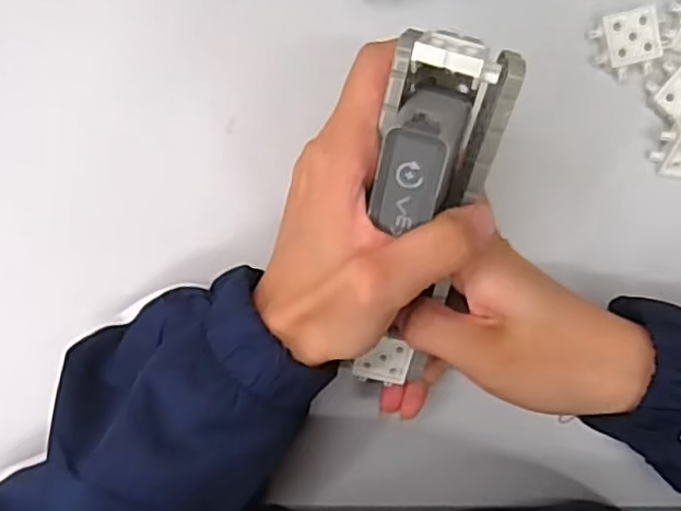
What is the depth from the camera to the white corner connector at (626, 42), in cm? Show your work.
Edges: (591, 50), (661, 33)
Actual size across the line of sight ≈ 3.5 cm
Size in the image = √((661 − 591)² + (50 − 33)²) = 72 px
Focal length ≈ 680 px
Depth = focal length × actual size ÷ size in the image = 680 × 3.5 ÷ 72 = 33.1 cm
